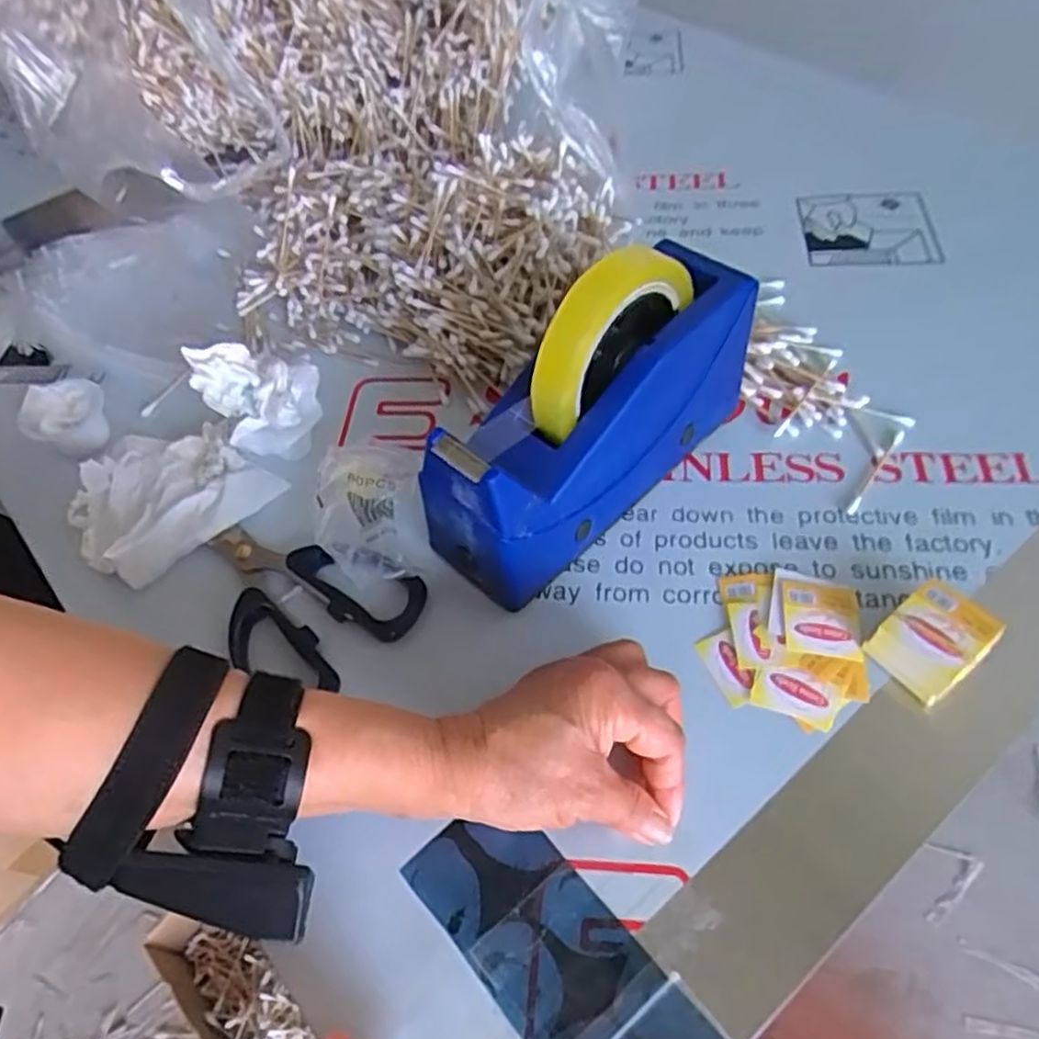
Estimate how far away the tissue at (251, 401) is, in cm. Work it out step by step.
Opposite edges: (188, 381), (319, 381)
True size ≈ 8.5 cm
Size in the image = 319 − 188 = 131 px
Focal length ≈ 730 px
Distance from the camera = focal length × true size / size in the image = 730 × 8.5 / 131 = 47.4 cm
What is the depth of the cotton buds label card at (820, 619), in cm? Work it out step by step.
Opposite edges: (817, 581), (817, 656)
True size ≈ 3.9 cm
Size in the image = 656 − 581 = 75 px
Distance from the camera = focal length × true size / size in the image = 730 × 3.9 / 75 = 38.0 cm
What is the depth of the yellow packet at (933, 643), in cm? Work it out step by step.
Opposite edges: (972, 600), (895, 682)
True size ≈ 5.5 cm
Size in the image = √((972 − 895)² + (682 − 600)²) = 112 px
Distance from the camera = focal length × true size / size in the image = 730 × 5.5 / 112 = 35.8 cm
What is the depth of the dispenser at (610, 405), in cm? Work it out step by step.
Opposite edges: (730, 267), (447, 563)
True size ≈ 21.9 cm
Size in the image = √((730 − 447)² + (563 − 267)²) = 410 px
Distance from the camera = focal length × true size / size in the image = 730 × 21.9 / 410 = 39.0 cm
